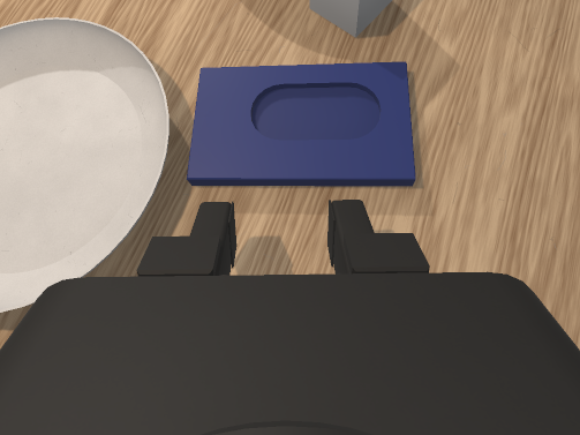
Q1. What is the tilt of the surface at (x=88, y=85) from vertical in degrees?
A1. 90

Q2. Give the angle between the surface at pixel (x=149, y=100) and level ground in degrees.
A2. 33

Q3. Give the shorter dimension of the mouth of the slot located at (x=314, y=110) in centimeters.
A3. 3.3

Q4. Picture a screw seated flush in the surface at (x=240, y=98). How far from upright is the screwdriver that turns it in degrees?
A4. 0

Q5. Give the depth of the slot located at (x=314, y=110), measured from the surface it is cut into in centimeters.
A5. 0.4

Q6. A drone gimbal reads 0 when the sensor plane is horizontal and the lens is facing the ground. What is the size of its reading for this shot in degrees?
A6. 17

